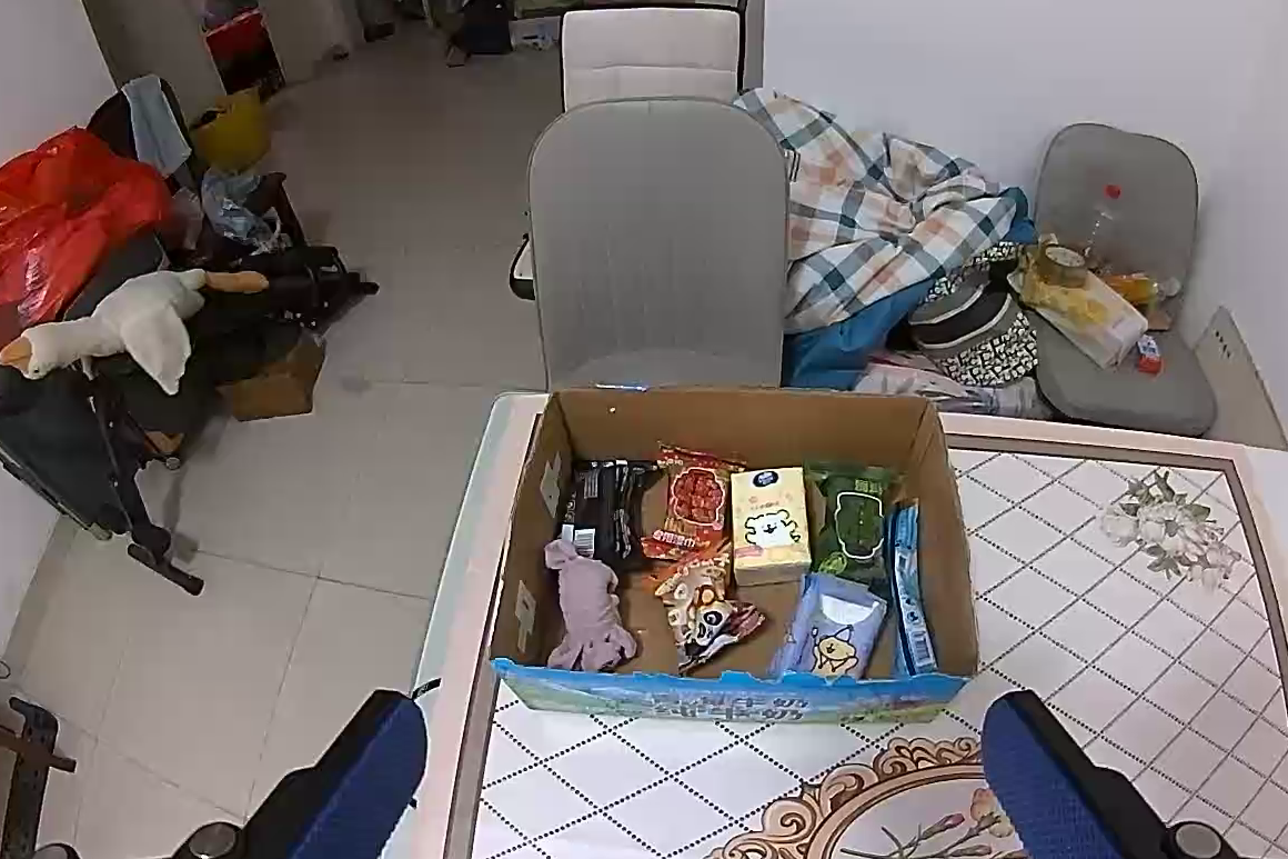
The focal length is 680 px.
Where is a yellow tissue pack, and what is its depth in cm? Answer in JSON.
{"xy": [768, 525], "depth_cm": 55.0}
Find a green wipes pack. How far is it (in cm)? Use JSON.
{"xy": [852, 519], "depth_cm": 54.3}
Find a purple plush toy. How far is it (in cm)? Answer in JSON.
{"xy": [591, 613], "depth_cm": 50.8}
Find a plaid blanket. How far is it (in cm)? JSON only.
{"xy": [874, 208], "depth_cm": 108.6}
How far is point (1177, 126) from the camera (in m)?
0.94
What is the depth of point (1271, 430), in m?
0.87
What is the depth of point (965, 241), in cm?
102.7
